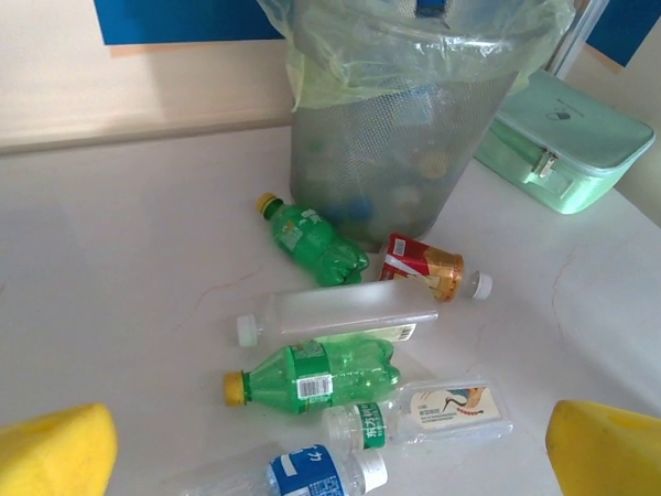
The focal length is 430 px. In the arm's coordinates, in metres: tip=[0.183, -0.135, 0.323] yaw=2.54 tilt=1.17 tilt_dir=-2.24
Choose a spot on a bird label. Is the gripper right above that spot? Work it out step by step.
Bird label: pixel (439, 413)
Spot straight below the gripper: below the picture
Gap right in the picture ≈ 0.134 m
Gap up in the picture ≈ 0.112 m
Picture right, in the arm's axes = (cos(yaw), sin(yaw)) = (cos(2.54), sin(2.54)) = (-0.824, 0.566)
Picture up, in the arm's axes = (-sin(yaw), cos(yaw)) = (-0.566, -0.824)
Move = gap right × picture right + gap up × picture up = 0.134 × (-0.824, 0.566) + 0.112 × (-0.566, -0.824) = (-0.174, -0.016) m
Target = tip + move = (0.183, -0.135) + (-0.174, -0.016) = (0.009, -0.151) m
Distance to move = √((-0.174)² + (-0.016)²) = 0.175 m
Lined up (within 0.02 m)? 0.175 ≥ 0.02, so no
